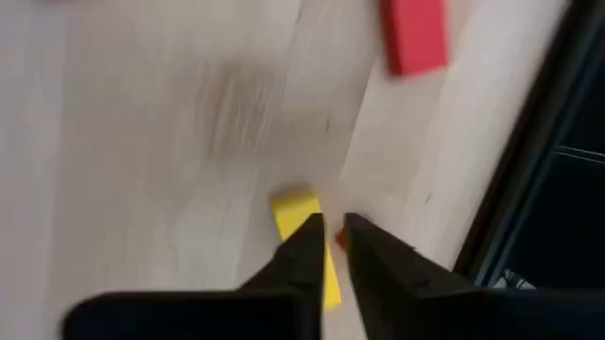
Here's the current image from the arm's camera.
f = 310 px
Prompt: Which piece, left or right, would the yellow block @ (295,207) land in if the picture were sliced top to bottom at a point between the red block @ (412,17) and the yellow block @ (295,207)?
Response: Left.

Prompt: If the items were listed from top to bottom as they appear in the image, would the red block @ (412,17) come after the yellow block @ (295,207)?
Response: No.

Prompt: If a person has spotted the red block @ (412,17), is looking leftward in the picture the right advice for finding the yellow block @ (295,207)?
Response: Yes.

